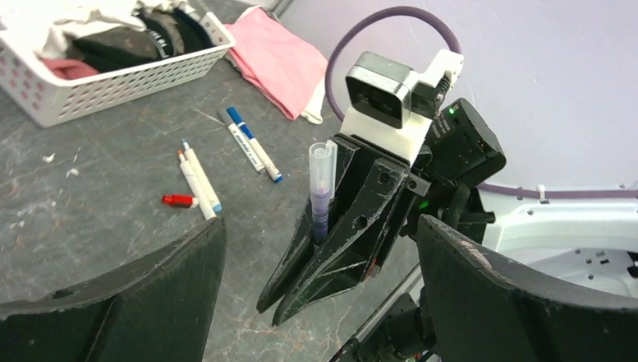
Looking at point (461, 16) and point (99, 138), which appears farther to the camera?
point (461, 16)

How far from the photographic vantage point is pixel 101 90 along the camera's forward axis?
381 mm

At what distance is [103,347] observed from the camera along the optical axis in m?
0.067

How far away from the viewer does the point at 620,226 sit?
31.9 cm

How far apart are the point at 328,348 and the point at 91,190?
344 millimetres

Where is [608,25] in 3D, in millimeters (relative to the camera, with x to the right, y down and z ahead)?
(483, -259, 578)

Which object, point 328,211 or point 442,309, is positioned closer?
point 442,309

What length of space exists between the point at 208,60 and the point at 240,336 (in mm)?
386

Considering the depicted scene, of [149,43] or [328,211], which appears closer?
[328,211]

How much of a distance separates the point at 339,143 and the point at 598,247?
0.959ft

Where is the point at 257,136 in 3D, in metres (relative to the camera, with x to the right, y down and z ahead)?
(-0.104, -0.074, 0.602)

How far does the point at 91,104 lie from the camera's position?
1.299ft

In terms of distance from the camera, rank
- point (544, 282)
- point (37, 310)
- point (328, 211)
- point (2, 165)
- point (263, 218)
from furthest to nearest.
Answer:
point (263, 218) > point (2, 165) > point (328, 211) > point (544, 282) > point (37, 310)

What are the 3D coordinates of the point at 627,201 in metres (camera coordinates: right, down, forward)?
(0.289, 0.020, 0.323)

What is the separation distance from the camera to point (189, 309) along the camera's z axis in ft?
0.354

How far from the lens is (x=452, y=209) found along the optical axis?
31.6 centimetres

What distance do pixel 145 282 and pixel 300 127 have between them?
0.637 metres

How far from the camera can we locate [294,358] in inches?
17.04

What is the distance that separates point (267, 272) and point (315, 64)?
0.498 meters

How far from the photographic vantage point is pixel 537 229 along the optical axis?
334 millimetres

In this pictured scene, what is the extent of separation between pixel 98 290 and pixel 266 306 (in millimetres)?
150

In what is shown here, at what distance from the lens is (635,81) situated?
0.573 m

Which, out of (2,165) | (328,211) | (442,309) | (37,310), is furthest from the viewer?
(2,165)
